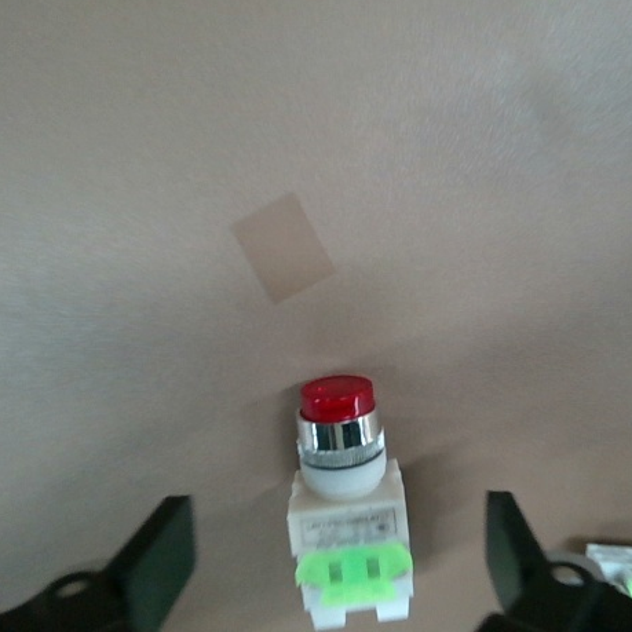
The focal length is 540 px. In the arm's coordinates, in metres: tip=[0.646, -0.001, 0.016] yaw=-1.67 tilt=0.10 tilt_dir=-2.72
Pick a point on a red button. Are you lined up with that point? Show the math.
Red button: at (343, 501)
Spot straight below the gripper: (342, 509)
Error right in the picture ≈ 0.000 m
Error up in the picture ≈ 0.003 m
Picture right, in the arm's axes = (cos(yaw), sin(yaw)) = (cos(-1.67), sin(-1.67)) = (-0.099, -0.995)
Picture up, in the arm's axes = (-sin(yaw), cos(yaw)) = (0.995, -0.099)
Move = error right * picture right + error up * picture up = 0.000 * (-0.099, -0.995) + 0.003 * (0.995, -0.099) = (0.003, 0.000) m
Target = tip + move = (0.646, -0.001) + (0.003, 0.000) = (0.649, -0.001) m
Length of the move = sqrt(0.003^2 + 0.000^2) = 0.003 m
Lined up (within 0.02 m)? 0.003 < 0.02, so yes
